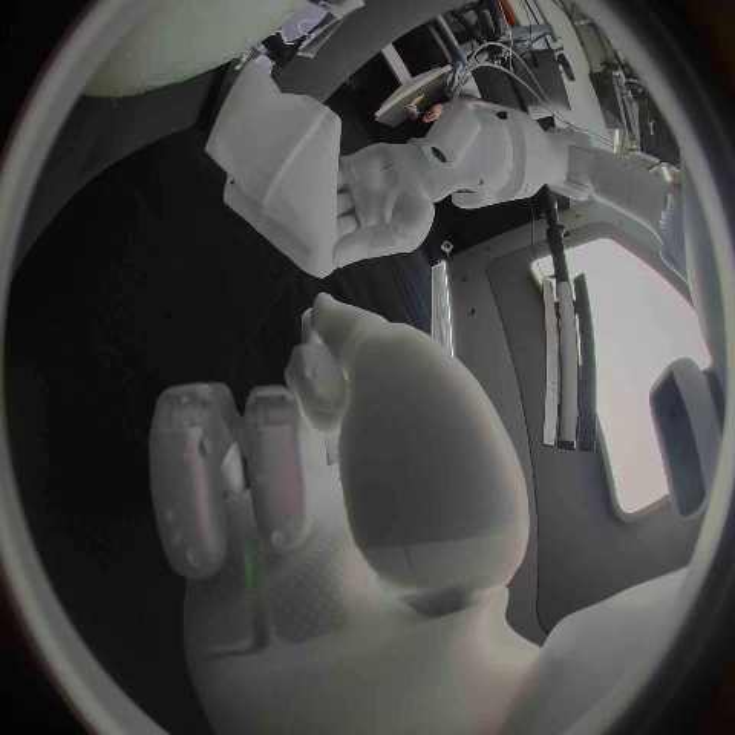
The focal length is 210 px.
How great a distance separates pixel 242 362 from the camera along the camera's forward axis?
526mm

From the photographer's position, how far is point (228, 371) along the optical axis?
488 mm
